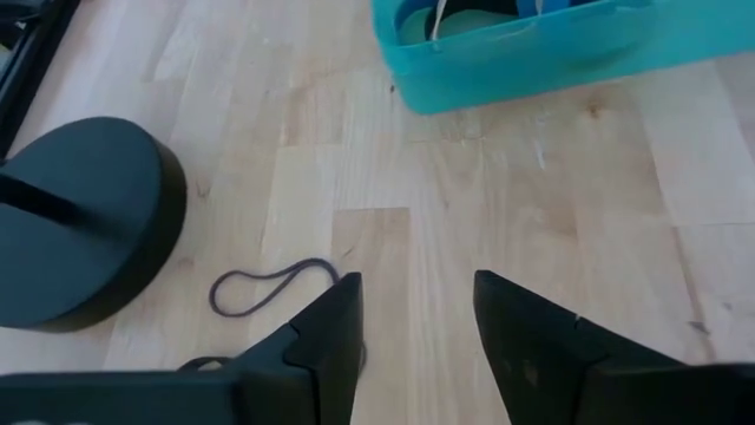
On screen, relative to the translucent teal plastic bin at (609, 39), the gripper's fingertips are lower.
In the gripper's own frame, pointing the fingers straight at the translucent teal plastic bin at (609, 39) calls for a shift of 12 centimetres to the right and 8 centimetres up.
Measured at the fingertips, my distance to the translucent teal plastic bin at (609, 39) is 20 centimetres.
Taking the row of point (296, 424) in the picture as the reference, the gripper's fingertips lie above it.
